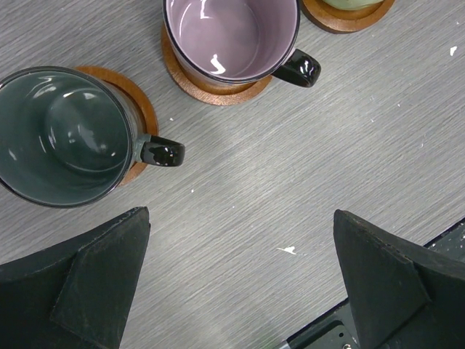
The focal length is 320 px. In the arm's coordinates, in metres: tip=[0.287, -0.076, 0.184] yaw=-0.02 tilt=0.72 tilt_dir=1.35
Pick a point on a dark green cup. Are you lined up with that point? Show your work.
Dark green cup: pixel (57, 135)
Spot straight below the gripper: (212, 165)
Error right in the image ≈ -0.135 m
Error up in the image ≈ 0.031 m
Image right, in the arm's axes = (cos(yaw), sin(yaw)) = (cos(-0.02), sin(-0.02)) = (1.000, -0.020)
Image up, in the arm's axes = (-sin(yaw), cos(yaw)) = (0.020, 1.000)
Move = error right × image right + error up × image up = -0.135 × (1.000, -0.020) + 0.031 × (0.020, 1.000) = (-0.134, 0.034) m
Target = tip + move = (0.287, -0.076) + (-0.134, 0.034) = (0.153, -0.042) m
Length of the move = √((-0.134)² + 0.034²) = 0.138 m
Lined up (within 0.02 m)? 0.138 ≥ 0.02, so no
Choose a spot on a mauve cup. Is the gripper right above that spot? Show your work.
Mauve cup: pixel (232, 32)
Spot straight below the gripper: (212, 165)
Error right in the image ≈ 0.018 m
Error up in the image ≈ 0.121 m
Image right, in the arm's axes = (cos(yaw), sin(yaw)) = (cos(-0.02), sin(-0.02)) = (1.000, -0.020)
Image up, in the arm's axes = (-sin(yaw), cos(yaw)) = (0.020, 1.000)
Move = error right × image right + error up × image up = 0.018 × (1.000, -0.020) + 0.121 × (0.020, 1.000) = (0.020, 0.121) m
Target = tip + move = (0.287, -0.076) + (0.020, 0.121) = (0.307, 0.045) m
Length of the move = √(0.020² + 0.121²) = 0.123 m
Lined up (within 0.02 m)? 0.123 ≥ 0.02, so no
